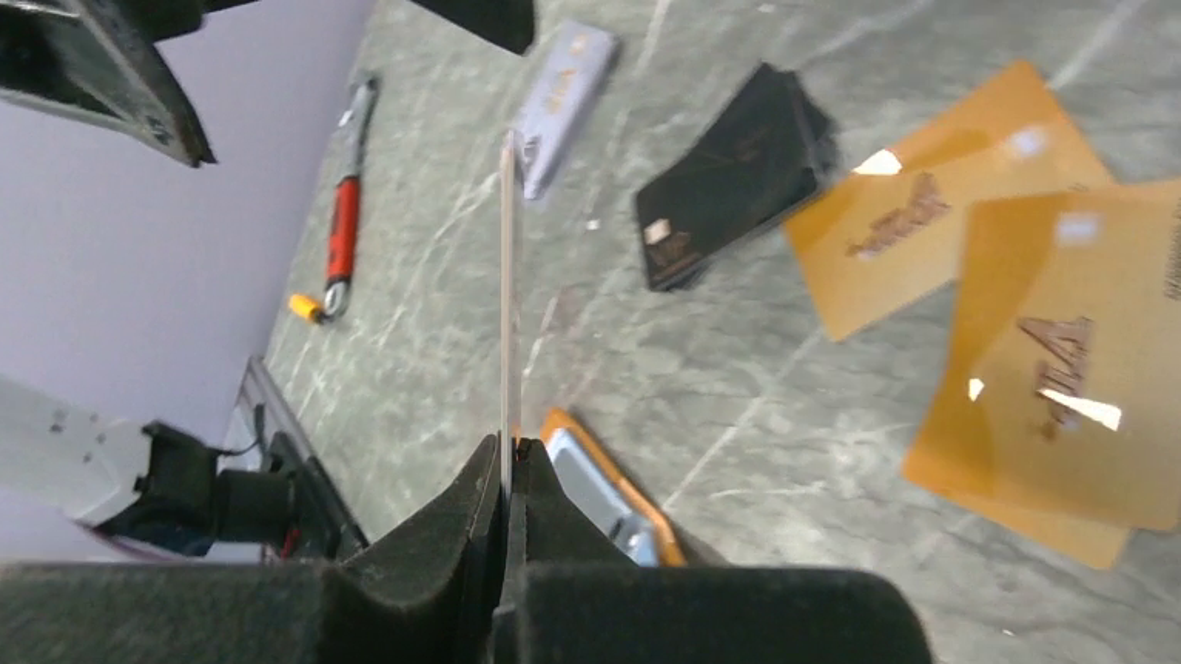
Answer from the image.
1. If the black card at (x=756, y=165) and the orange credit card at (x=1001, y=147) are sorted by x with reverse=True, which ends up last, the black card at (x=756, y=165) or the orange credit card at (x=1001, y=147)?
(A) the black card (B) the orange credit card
(A)
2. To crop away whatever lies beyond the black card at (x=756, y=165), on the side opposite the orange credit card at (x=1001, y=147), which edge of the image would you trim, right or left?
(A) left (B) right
(A)
